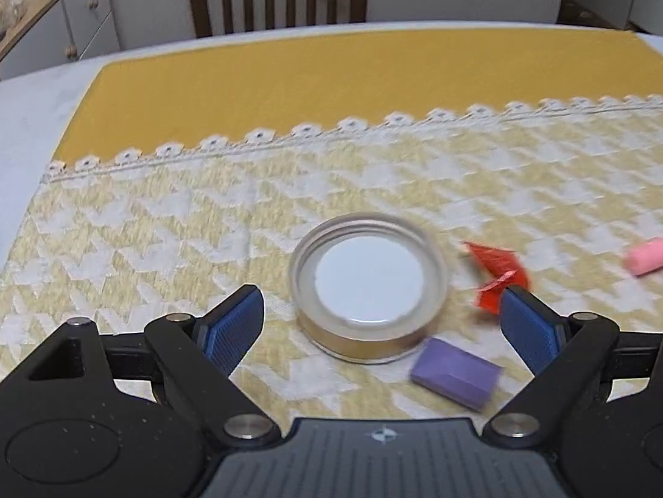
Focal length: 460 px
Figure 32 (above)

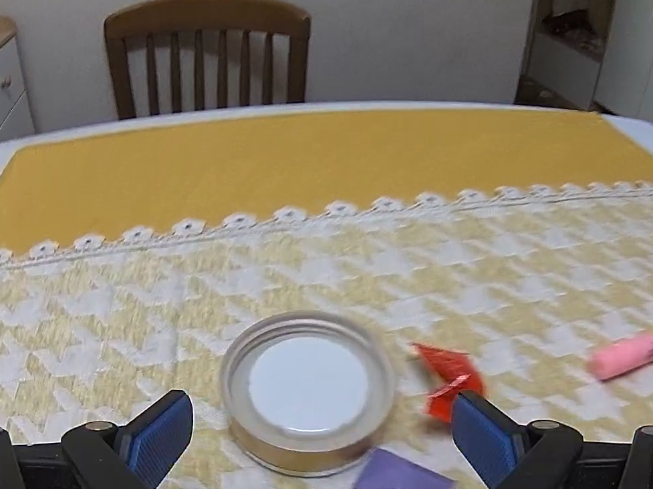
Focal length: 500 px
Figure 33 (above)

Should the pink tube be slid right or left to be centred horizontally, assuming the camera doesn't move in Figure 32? left
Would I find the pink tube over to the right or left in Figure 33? right
